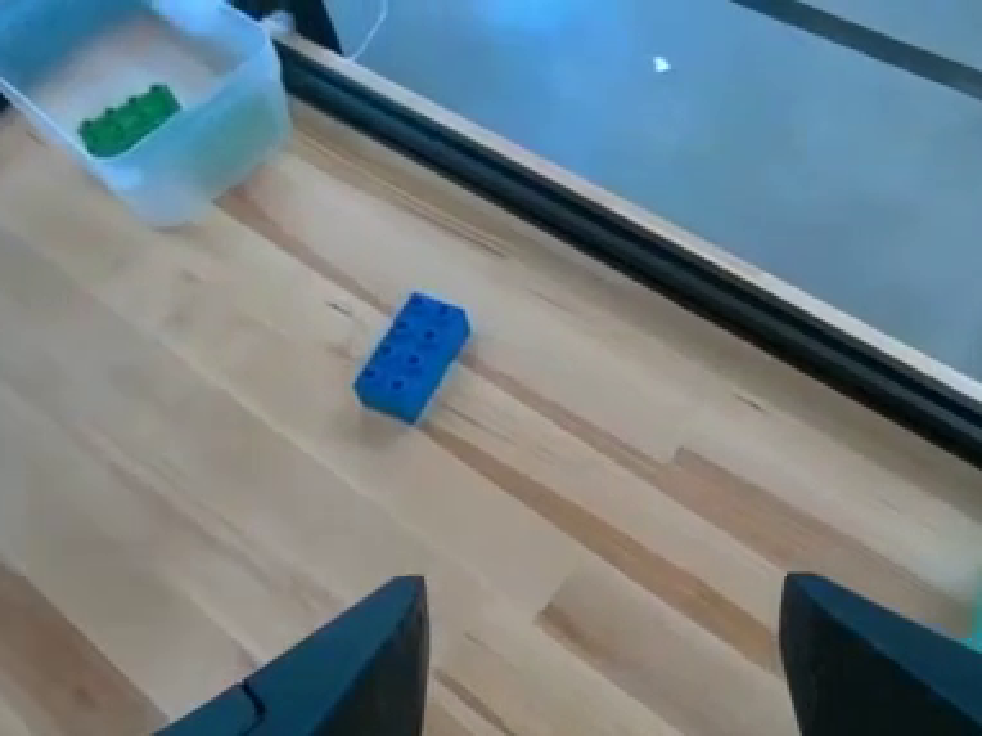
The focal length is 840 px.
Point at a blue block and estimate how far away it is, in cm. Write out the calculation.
Location: (425, 338)
Edge pixels: (379, 411), (446, 304)
Size in pixels = sqrt((446 - 379)**2 + (411 - 304)**2) = 126 px
Real size ~ 6.7 cm
Depth = focal length * real size / size in pixels = 840 * 6.7 / 126 = 44.7 cm
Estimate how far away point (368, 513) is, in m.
0.42
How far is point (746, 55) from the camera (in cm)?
174.3
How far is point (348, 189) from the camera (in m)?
0.52
